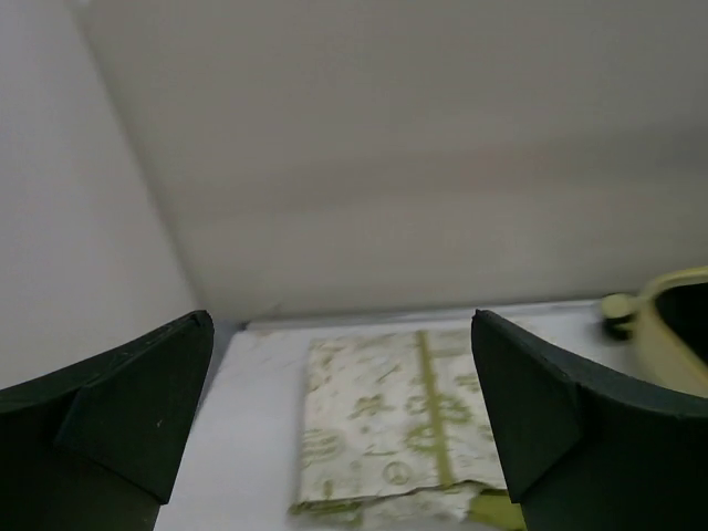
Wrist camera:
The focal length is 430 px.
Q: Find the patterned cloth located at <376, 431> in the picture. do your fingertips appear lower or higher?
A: The fingertips are higher in the picture.
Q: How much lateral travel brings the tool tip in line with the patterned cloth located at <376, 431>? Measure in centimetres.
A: Approximately 3.0 cm right.
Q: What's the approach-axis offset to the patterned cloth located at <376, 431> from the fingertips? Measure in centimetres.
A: 9.8 cm forward.
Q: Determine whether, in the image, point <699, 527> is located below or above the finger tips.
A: Point <699, 527> appears below the finger tips in the image.
